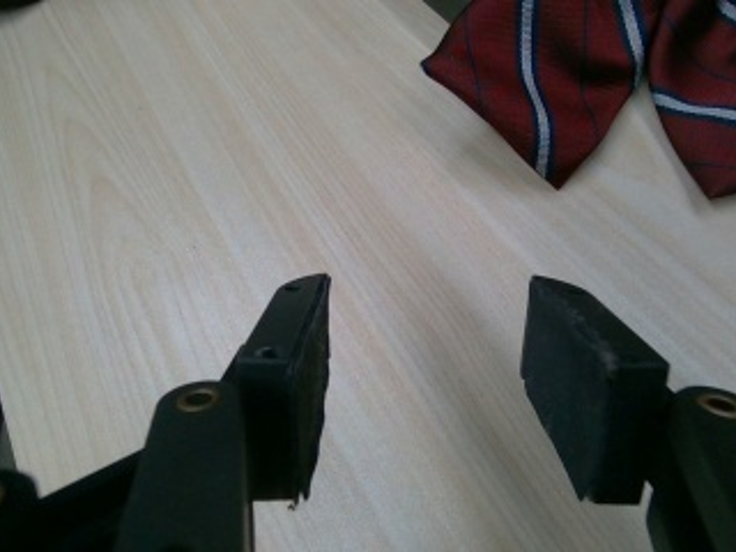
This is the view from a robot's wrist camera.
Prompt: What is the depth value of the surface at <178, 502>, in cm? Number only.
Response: 5.3

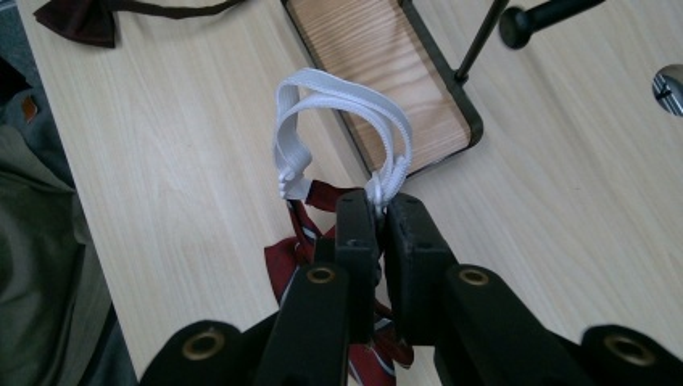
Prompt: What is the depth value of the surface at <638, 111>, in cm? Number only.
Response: 30.5

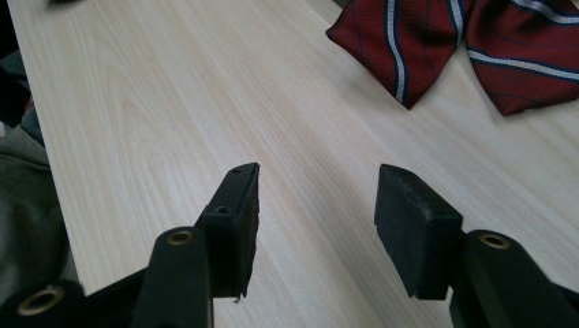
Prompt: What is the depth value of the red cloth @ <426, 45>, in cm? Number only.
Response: 15.7

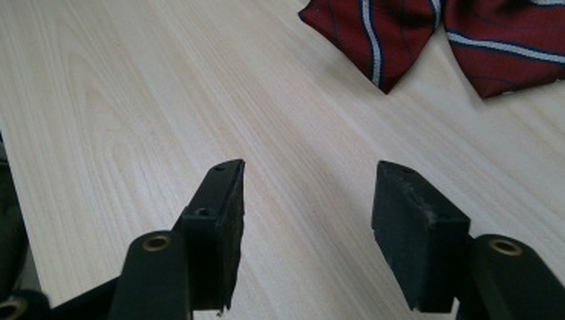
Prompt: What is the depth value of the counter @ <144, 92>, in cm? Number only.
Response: 20.9

